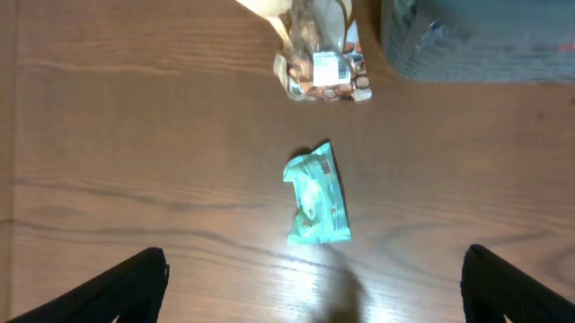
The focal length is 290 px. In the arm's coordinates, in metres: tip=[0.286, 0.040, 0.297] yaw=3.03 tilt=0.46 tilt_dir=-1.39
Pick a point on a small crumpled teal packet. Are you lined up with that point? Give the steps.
Small crumpled teal packet: at (316, 192)
Spot straight below the gripper: (319, 185)
Gap right in the picture ~ -0.003 m
Gap up in the picture ~ -0.008 m
Picture right, in the arm's axes = (cos(yaw), sin(yaw)) = (cos(3.03), sin(3.03)) = (-0.994, 0.111)
Picture up, in the arm's axes = (-sin(yaw), cos(yaw)) = (-0.111, -0.994)
Move = gap right * picture right + gap up * picture up = -0.003 * (-0.994, 0.111) + (-0.008) * (-0.111, -0.994) = (0.004, 0.008) m
Goal = tip + move = (0.286, 0.040) + (0.004, 0.008) = (0.290, 0.048) m
Length of the move = sqrt(0.004**2 + 0.008**2) = 0.009 m
Lined up (within 0.02 m)? 0.009 < 0.02, so yes
